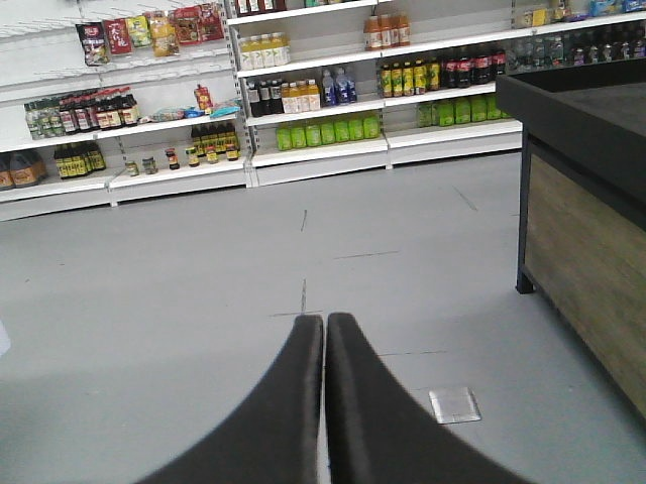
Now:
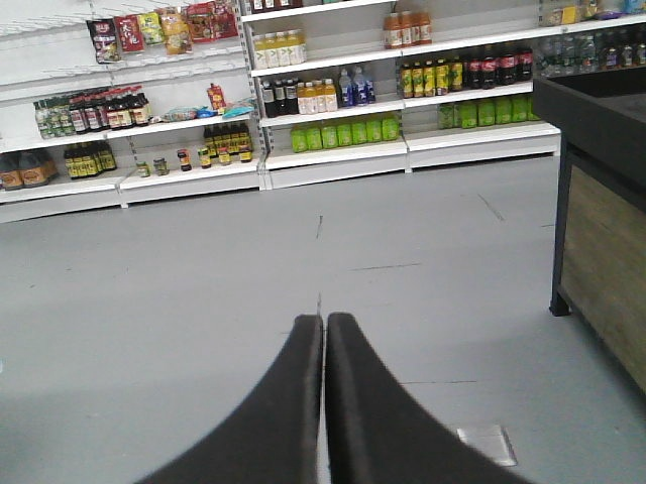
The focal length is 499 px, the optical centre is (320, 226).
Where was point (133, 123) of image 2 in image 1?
[122, 123]
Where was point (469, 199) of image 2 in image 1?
[446, 192]
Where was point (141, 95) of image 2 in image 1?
[130, 96]
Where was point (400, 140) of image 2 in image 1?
[381, 138]
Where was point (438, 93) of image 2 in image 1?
[416, 92]
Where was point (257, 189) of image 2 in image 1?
[244, 186]
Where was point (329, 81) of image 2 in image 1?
[312, 81]
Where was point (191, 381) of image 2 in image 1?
[184, 360]
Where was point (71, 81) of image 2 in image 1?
[60, 83]
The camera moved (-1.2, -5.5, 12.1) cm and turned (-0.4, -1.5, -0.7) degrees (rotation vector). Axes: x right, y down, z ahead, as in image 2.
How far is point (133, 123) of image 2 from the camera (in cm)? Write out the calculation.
In image 1: (122, 123)
Lens distortion: small
Corrected for the turn = (122, 123) rotated by (0.4, 1.5, 0.7) degrees = (138, 118)
Parallax in x = 138 − 133 = 5 px, too small to triangulate
Depth ≈ 315.4 cm
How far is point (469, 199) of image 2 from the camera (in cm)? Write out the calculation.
In image 1: (446, 192)
Lens distortion: small
Corrected for the turn = (446, 192) rotated by (0.4, 1.5, 0.7) degrees = (460, 190)
Parallax in x = 460 − 469 = -9 px, too small to triangulate
Depth ≈ 258.8 cm
